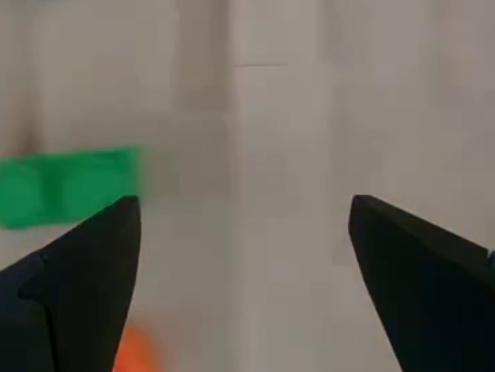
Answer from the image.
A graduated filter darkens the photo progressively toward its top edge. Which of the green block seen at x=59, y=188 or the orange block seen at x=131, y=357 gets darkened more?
The green block.
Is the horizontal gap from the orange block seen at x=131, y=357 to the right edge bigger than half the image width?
Yes.
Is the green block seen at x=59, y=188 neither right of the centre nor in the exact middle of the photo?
Yes.
